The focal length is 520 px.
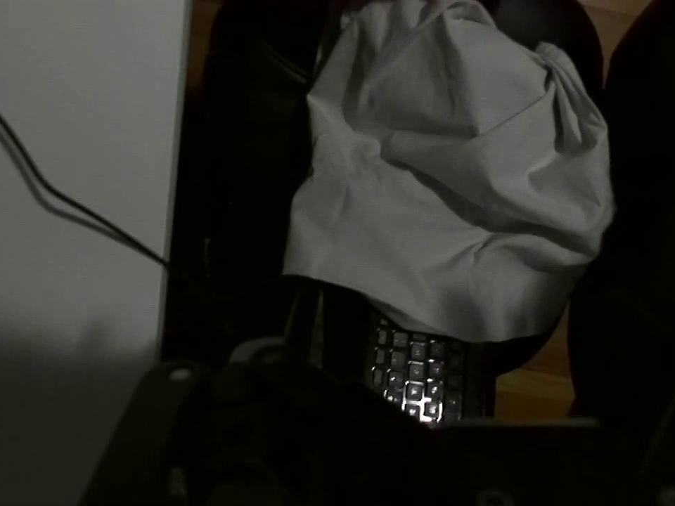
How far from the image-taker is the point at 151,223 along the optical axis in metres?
0.356

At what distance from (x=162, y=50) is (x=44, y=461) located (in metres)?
0.310

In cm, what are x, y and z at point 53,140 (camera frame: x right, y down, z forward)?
(-18.4, -7.3, 34.4)

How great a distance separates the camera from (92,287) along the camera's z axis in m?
0.363

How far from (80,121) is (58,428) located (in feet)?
0.730

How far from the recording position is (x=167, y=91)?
33.0 cm

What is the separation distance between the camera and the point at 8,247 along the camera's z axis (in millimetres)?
354

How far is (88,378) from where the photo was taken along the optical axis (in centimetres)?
37.8

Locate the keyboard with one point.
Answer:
(418, 372)

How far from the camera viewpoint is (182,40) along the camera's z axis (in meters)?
0.321

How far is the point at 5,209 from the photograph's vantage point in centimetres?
34.8

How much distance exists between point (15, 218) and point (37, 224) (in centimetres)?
1.4

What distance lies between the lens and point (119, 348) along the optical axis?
37.5 cm

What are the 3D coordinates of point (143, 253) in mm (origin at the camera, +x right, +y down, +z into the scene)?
(-131, 0, 356)

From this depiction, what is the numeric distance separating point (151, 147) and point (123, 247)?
0.071 m

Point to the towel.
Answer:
[455,176]
